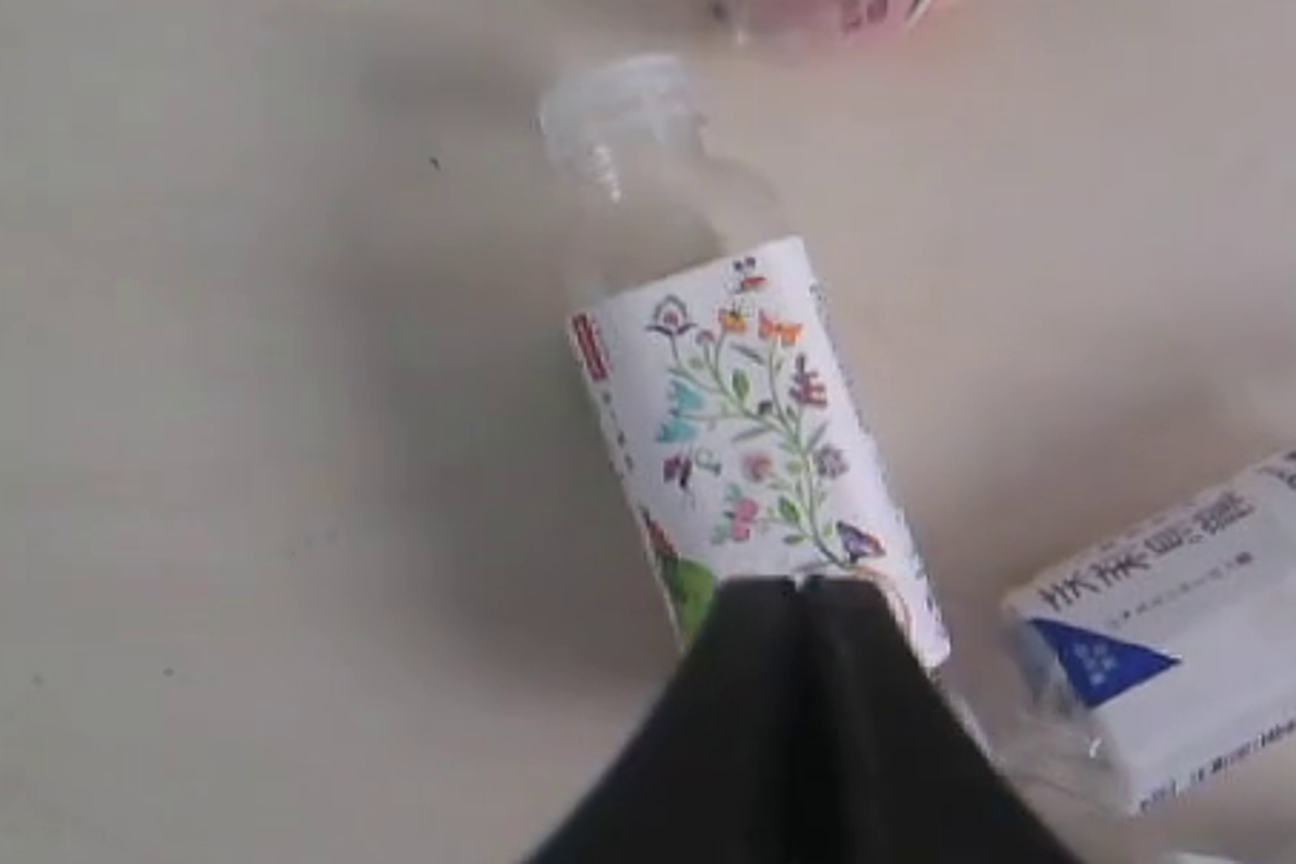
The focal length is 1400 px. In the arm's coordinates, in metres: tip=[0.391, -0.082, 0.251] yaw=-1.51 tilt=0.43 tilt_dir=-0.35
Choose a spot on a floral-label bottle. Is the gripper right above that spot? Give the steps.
Floral-label bottle: pixel (730, 399)
Where the gripper would land: (639, 470)
Error right in the picture ≈ 0.020 m
Error up in the picture ≈ 0.017 m
Picture right, in the arm's axes = (cos(yaw), sin(yaw)) = (cos(-1.51), sin(-1.51)) = (0.061, -0.998)
Picture up, in the arm's axes = (-sin(yaw), cos(yaw)) = (0.998, 0.061)
Move = error right · picture right + error up · picture up = 0.020 · (0.061, -0.998) + 0.017 · (0.998, 0.061) = (0.018, -0.019) m
Target = tip + move = (0.391, -0.082) + (0.018, -0.019) = (0.409, -0.101) m
Distance to move = √(0.018² + (-0.019)²) = 0.026 m
Lined up (within 0.02 m)? 0.026 ≥ 0.02, so no
